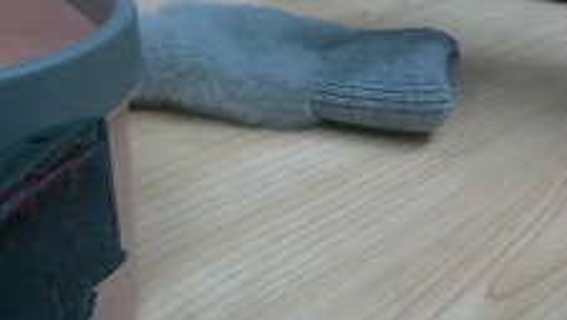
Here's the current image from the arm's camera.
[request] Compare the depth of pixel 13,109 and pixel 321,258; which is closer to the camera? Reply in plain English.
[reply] Pixel 13,109.
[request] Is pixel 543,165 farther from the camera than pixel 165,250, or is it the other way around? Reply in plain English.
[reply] That would be pixel 543,165.
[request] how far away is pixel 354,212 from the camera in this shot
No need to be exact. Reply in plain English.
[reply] Around 20 cm.
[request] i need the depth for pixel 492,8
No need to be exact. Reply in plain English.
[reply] Its depth is about 42 cm.
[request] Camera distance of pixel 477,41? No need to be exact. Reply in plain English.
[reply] 36 cm, roughly.
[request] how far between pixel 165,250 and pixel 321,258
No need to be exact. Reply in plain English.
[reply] Approximately 5 cm.
